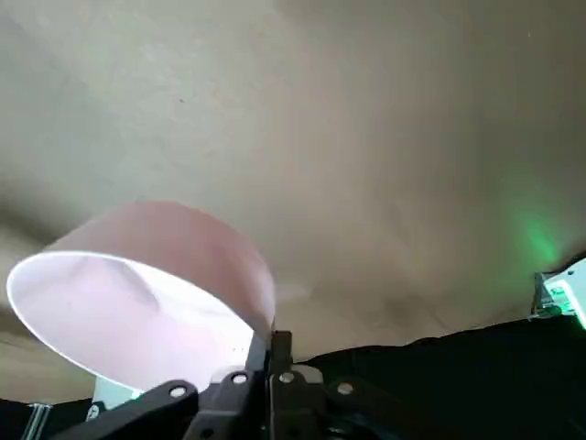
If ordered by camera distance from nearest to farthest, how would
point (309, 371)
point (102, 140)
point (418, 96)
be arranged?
point (309, 371) < point (418, 96) < point (102, 140)

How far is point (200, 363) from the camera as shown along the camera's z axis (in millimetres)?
205

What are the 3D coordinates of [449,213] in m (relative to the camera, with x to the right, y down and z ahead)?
(0.197, -0.011, 0.449)

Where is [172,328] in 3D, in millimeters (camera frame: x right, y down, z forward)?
(-73, 65, 213)

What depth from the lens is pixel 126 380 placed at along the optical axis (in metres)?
0.187

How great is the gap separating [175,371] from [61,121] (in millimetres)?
272

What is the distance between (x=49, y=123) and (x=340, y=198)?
309 mm

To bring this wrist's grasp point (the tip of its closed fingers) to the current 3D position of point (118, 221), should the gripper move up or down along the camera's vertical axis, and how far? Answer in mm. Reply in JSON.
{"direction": "up", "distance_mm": 55}

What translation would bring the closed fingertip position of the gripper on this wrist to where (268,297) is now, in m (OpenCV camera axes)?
(-0.003, -0.020, 0.004)

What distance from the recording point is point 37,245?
492 mm

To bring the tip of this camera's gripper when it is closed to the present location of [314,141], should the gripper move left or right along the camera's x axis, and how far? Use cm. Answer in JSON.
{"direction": "right", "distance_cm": 2.9}

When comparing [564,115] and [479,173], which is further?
[479,173]

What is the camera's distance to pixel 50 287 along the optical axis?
16.1 cm

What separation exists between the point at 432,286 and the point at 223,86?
0.476 meters

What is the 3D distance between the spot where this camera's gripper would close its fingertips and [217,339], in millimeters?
70

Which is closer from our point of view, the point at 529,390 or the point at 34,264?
the point at 34,264

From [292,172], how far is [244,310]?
0.891 ft

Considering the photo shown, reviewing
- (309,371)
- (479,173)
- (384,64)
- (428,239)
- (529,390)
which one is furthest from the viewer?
(529,390)

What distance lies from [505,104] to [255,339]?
324mm

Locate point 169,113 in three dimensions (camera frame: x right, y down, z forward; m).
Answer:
(-0.116, -0.101, 0.330)

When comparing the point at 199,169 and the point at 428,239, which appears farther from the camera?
the point at 428,239

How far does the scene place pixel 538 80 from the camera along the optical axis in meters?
0.309

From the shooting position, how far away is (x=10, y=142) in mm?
353

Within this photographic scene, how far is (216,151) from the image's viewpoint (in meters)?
0.366

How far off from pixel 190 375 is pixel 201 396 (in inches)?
4.02

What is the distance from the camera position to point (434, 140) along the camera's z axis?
0.360 metres

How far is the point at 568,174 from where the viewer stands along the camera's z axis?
399 mm
